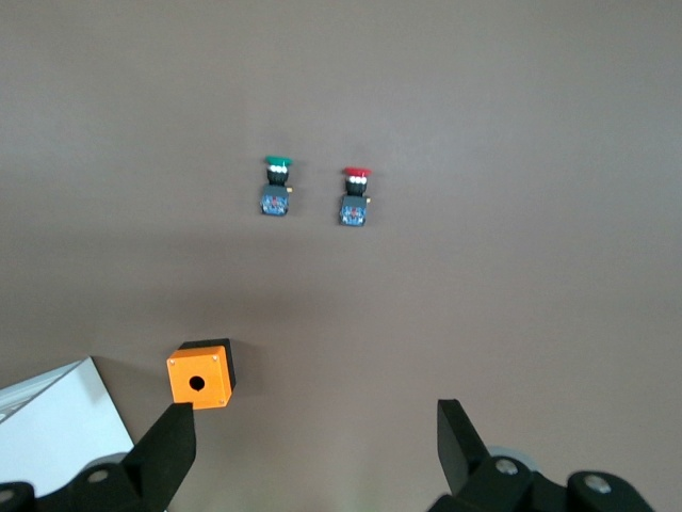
### How far into the scene is pixel (310, 420), counting from the camera?
64.9 centimetres.

### depth of pixel (639, 118)
57.8 centimetres.

### More than 40 centimetres between the camera and pixel (339, 400)? Return a boolean.
True

### Estimate, in the real 3D scene, the distance from pixel (310, 420) to the red button at pixel (354, 197).
35.5 centimetres.

### How much greater is the camera distance to pixel (468, 88) than to pixel (140, 488)?
45.3 centimetres.

### Please tell me the depth of the red button at pixel (354, 197) as seen from the camera.
56.5 centimetres.

